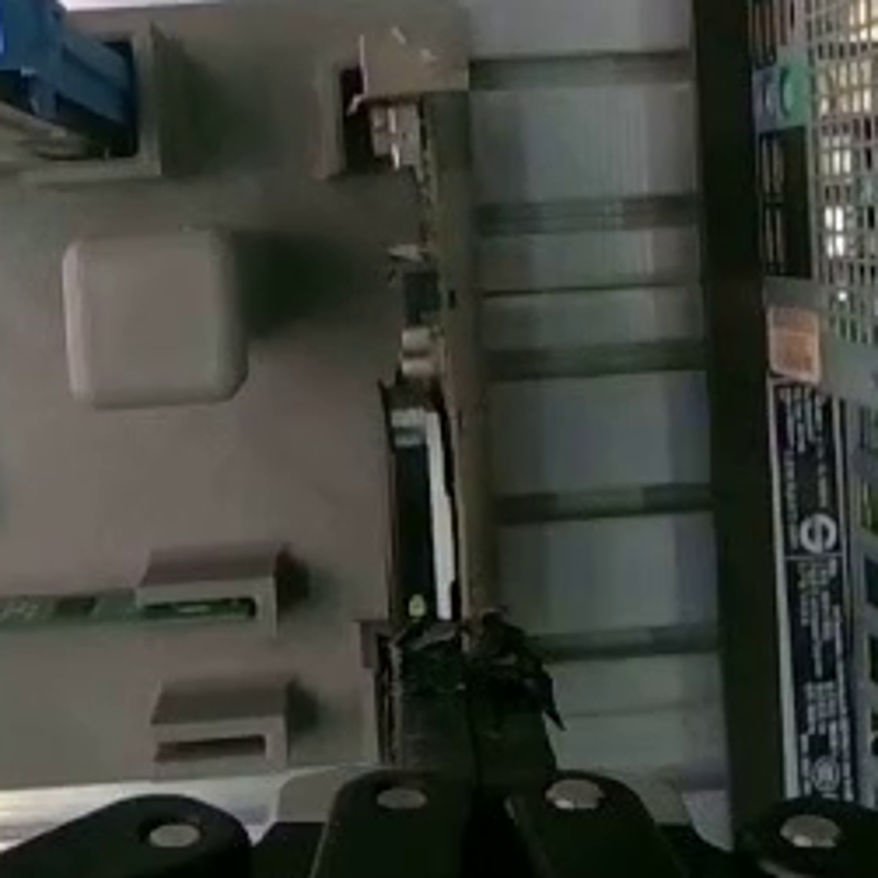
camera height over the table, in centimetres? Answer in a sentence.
The camera is at 37.6 cm.
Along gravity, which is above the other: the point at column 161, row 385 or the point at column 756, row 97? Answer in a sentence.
It's the point at column 161, row 385.
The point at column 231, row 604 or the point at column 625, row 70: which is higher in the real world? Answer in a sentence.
It's the point at column 231, row 604.
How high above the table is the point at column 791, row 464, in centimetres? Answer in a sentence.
Its height is 1.6 cm.
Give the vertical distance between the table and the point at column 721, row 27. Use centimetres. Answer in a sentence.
Its height is 1.7 cm.
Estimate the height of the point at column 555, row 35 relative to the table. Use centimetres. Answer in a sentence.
Its height is 0.0 cm.
